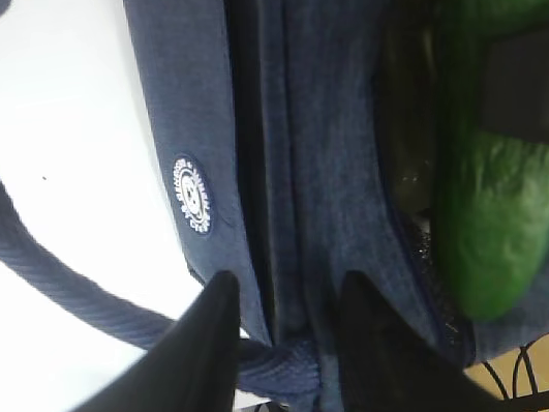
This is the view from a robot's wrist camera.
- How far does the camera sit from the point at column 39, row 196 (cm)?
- 28.5 cm
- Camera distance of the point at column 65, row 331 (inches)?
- 12.3 in
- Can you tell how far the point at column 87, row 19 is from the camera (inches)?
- 10.5 in
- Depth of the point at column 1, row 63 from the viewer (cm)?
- 26.2 cm
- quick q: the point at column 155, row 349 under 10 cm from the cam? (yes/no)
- yes
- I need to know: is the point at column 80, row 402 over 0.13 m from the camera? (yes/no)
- yes
